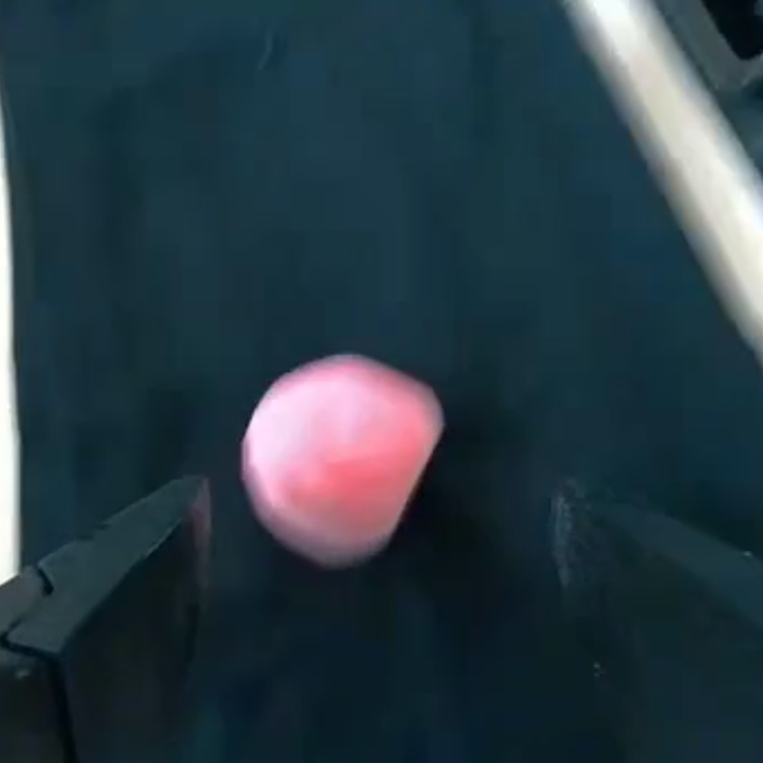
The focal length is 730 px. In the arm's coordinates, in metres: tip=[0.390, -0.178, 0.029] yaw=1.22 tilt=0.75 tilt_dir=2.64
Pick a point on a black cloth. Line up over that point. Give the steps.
Black cloth: at (329, 170)
Where the gripper would land: (373, 537)
Gap right in the image: about -0.006 m
Gap up in the image: about 0.089 m
Image right, in the arm's axes = (cos(yaw), sin(yaw)) = (cos(1.22), sin(1.22)) = (0.344, 0.939)
Image up, in the arm's axes = (-sin(yaw), cos(yaw)) = (-0.939, 0.344)
Move = gap right * image right + gap up * image up = -0.006 * (0.344, 0.939) + 0.089 * (-0.939, 0.344) = (-0.086, 0.025) m
Target = tip + move = (0.390, -0.178) + (-0.086, 0.025) = (0.304, -0.153) m
Distance to move = sqrt((-0.086)^2 + 0.025^2) = 0.090 m
Lined up before the move (within 0.02 m)? 0.090 >= 0.02, so no
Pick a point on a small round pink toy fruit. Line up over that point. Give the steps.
Small round pink toy fruit: at (342, 433)
Where the gripper would land: (373, 537)
Gap right in the image: about -0.007 m
Gap up in the image: about 0.017 m
Image right, in the arm's axes = (cos(yaw), sin(yaw)) = (cos(1.22), sin(1.22)) = (0.344, 0.939)
Image up, in the arm's axes = (-sin(yaw), cos(yaw)) = (-0.939, 0.344)
Move = gap right * image right + gap up * image up = -0.007 * (0.344, 0.939) + 0.017 * (-0.939, 0.344) = (-0.018, -0.001) m
Target = tip + move = (0.390, -0.178) + (-0.018, -0.001) = (0.372, -0.179) m
Distance to move = sqrt((-0.018)^2 + (-0.001)^2) = 0.018 m
Lined up before the move (within 0.02 m)? 0.018 < 0.02, so yes
